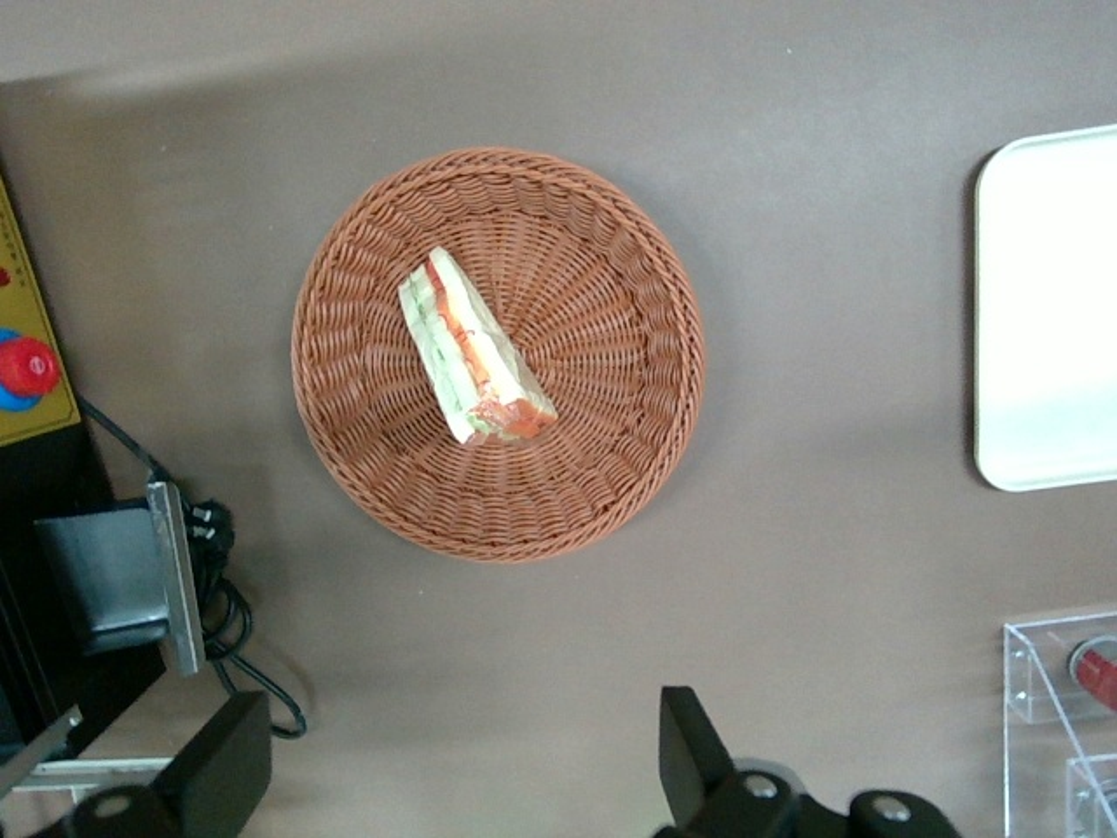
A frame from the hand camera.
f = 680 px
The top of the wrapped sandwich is 13.1 centimetres above the tabletop.
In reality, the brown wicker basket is 29.0 centimetres wide.
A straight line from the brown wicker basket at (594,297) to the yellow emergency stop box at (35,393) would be 41.5 centimetres long.
